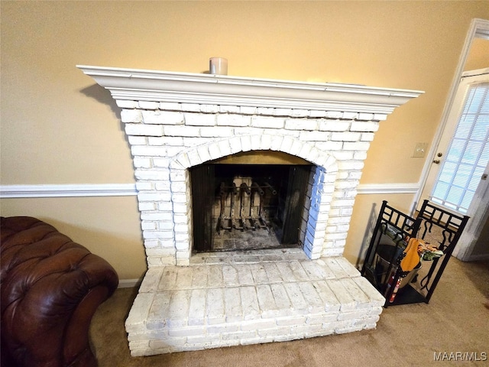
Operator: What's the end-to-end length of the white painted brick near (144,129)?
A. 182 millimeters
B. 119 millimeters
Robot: A.
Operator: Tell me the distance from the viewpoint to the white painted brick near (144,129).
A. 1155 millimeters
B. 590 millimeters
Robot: A.
